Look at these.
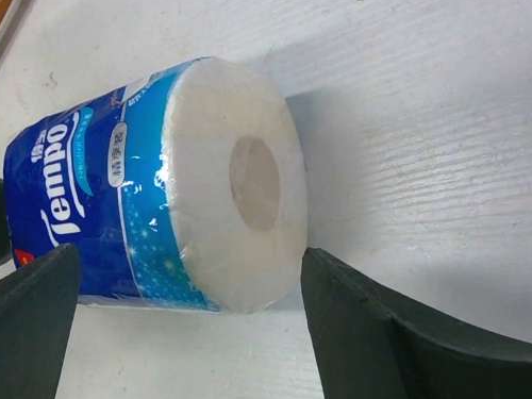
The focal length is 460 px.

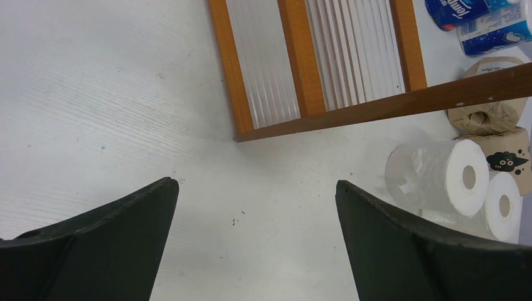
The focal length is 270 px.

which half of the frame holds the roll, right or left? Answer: right
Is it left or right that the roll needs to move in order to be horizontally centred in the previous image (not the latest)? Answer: right
